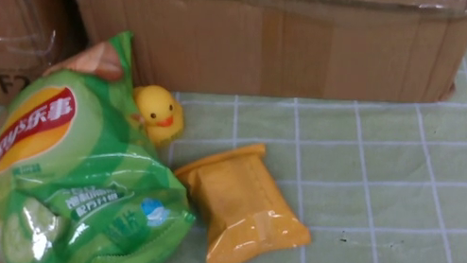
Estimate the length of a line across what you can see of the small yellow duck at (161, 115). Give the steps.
Physical size ~ 4.2 cm
Endpoints: (151, 85), (170, 139)
Size in the image = sqrt((170 - 151)**2 + (139 - 85)**2) = 57 px
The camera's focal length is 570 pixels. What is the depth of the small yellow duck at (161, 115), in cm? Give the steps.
Depth = focal length * physical size / size in the image = 570 * 4.2 / 57 = 42.0 cm
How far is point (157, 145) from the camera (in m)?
0.43
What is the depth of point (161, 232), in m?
0.31
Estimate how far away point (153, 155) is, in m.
0.36
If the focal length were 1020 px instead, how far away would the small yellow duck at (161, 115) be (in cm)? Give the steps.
Depth = focal length * physical size / size in the image = 1020 * 4.2 / 57 = 75.2 cm
